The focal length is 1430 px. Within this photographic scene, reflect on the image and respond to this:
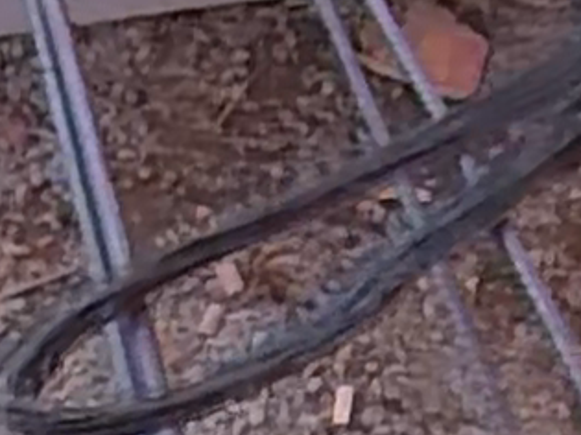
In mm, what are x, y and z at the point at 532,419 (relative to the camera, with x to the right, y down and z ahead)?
(145, 121, 875)

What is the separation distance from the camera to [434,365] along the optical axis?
89.3 cm

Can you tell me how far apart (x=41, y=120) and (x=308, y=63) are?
8.32 inches

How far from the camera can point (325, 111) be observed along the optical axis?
1.016 metres

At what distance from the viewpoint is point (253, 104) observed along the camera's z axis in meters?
1.014

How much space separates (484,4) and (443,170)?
0.506 meters

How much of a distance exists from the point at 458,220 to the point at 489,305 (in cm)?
34.3

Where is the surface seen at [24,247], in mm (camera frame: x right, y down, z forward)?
(-167, 19, 893)

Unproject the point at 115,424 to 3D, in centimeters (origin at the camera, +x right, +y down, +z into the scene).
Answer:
(-6.3, 7.5, 51.2)

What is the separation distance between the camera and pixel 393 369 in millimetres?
883

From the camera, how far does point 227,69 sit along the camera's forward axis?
1027 mm

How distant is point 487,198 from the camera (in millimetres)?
614

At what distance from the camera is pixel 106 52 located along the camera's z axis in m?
1.004

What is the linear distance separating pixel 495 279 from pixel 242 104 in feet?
0.704

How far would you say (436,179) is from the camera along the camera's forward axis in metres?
0.652

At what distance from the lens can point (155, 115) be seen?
98.5 cm
